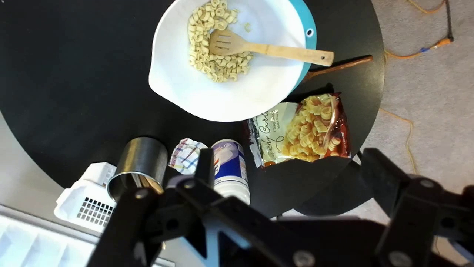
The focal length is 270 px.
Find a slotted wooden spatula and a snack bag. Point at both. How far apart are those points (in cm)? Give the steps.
Slotted wooden spatula: pixel (227, 43), depth ≈ 61.5 cm
Snack bag: pixel (300, 131), depth ≈ 76.6 cm
Offset in the image plane ≈ 27.9 cm
Depth offset = 76.6 - 61.5 = 15.1 cm
Straight-line distance = sqrt(offset in the image plane^2 + depth offset^2) = sqrt(27.9^2 + 15.1^2) = 31.7 cm
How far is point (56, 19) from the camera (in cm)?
60.0
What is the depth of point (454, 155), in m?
1.955
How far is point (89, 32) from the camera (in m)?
0.621
